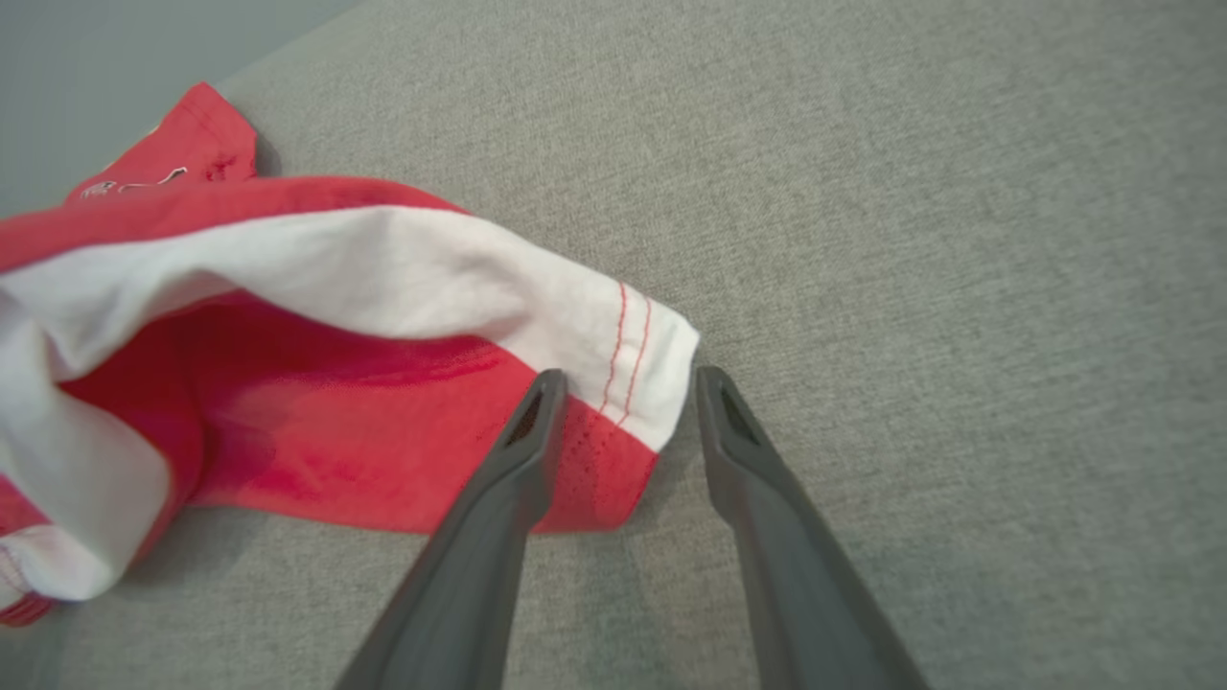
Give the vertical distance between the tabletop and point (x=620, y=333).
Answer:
Approx. 2.4 centimetres
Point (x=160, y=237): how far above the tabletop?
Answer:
Approx. 7.0 centimetres
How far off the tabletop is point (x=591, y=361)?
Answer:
Approx. 2.1 centimetres
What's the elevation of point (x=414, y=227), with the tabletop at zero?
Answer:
Approx. 4.8 centimetres
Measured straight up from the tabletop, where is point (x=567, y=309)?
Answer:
Approx. 3.0 centimetres
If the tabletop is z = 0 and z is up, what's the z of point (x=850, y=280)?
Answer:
Approx. 0.0 centimetres
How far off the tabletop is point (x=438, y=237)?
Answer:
Approx. 4.5 centimetres
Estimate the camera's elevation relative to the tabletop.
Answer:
Approx. 11.3 centimetres
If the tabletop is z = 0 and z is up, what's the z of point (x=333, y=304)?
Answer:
Approx. 4.5 centimetres
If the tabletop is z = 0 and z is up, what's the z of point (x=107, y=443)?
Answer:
Approx. 4.0 centimetres
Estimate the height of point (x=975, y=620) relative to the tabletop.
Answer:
Approx. 0.0 centimetres
